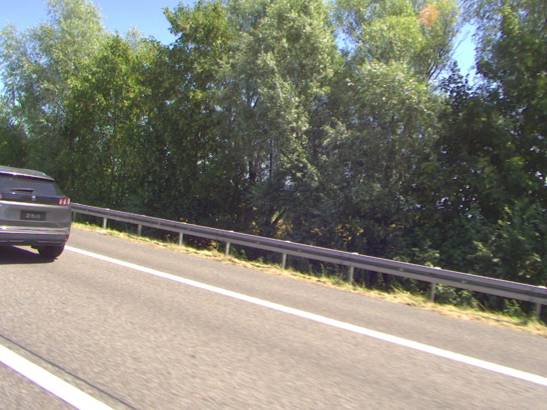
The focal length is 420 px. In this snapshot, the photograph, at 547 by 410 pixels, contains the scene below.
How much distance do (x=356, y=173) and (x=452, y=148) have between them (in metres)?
3.14

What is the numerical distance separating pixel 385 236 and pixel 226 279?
5.64 m

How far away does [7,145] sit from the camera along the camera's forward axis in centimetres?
2597

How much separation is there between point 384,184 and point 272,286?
6.40 m

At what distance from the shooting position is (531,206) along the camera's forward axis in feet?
41.0

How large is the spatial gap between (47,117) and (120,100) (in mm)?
4289

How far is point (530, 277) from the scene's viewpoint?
9.75 metres

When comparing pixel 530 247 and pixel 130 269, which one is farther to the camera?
pixel 530 247

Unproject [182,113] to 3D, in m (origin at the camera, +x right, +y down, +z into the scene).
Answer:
(-3.77, -3.69, 17.90)

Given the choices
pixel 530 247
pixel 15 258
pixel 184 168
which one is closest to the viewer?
pixel 15 258

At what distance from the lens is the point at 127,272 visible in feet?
26.8

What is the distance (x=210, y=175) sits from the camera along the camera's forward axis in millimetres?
16800

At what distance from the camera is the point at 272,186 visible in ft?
50.7

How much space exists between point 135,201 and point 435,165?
12.7 meters

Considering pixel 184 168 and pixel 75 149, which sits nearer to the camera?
pixel 184 168

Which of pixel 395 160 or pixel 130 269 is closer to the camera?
pixel 130 269

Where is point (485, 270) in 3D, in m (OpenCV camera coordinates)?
(5.81, 1.73, 11.00)

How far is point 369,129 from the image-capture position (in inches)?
547

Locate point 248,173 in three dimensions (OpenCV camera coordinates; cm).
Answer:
(-104, -129, 1765)

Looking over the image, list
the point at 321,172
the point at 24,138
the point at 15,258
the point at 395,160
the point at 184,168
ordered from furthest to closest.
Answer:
the point at 24,138
the point at 184,168
the point at 321,172
the point at 395,160
the point at 15,258

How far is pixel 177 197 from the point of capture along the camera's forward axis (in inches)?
703

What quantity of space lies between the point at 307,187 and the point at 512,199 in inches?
255

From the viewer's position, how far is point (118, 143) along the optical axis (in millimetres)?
20920
